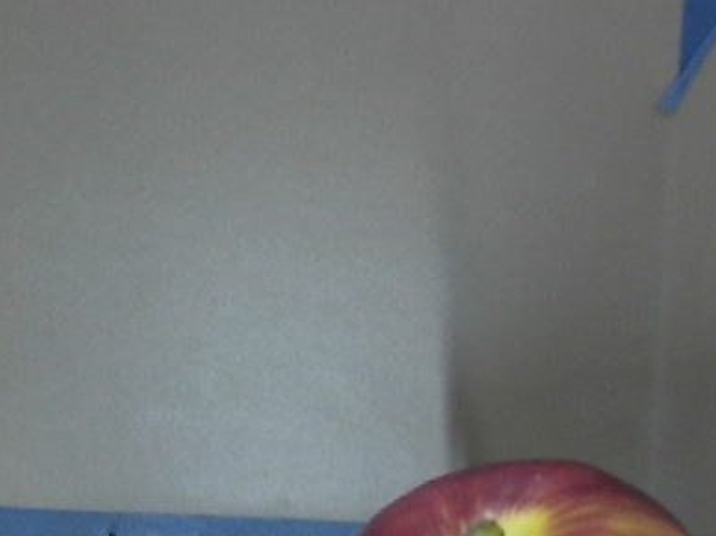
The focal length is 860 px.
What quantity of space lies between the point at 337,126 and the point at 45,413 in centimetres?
10.1

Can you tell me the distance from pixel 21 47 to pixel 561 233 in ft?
0.419

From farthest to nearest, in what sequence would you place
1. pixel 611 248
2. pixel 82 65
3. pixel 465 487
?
pixel 82 65 > pixel 611 248 > pixel 465 487

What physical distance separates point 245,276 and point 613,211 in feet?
0.274

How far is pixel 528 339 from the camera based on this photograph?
188 millimetres

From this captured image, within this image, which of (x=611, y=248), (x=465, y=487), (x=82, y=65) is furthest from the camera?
(x=82, y=65)

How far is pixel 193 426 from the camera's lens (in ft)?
0.685

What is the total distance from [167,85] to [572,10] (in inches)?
3.51

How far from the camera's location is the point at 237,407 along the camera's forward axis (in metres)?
0.206

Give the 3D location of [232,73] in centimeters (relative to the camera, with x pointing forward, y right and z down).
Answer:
(19.5, -2.7, -4.2)

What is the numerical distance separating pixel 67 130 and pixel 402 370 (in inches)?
3.68

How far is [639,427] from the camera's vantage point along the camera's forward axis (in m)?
0.185

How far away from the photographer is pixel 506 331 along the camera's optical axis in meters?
0.189

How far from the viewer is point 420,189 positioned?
189 millimetres

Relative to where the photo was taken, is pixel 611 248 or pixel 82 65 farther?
pixel 82 65

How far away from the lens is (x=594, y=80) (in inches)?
7.01

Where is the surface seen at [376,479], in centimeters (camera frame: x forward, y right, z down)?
(20.0, 0.4, 5.0)

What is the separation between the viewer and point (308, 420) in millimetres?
202

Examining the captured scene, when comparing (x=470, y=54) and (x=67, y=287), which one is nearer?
(x=470, y=54)

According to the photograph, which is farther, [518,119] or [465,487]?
[518,119]

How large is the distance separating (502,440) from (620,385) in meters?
0.030

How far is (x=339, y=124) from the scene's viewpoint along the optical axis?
0.191 metres

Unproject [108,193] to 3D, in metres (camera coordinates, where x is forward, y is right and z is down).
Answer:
(0.206, -0.057, -0.017)
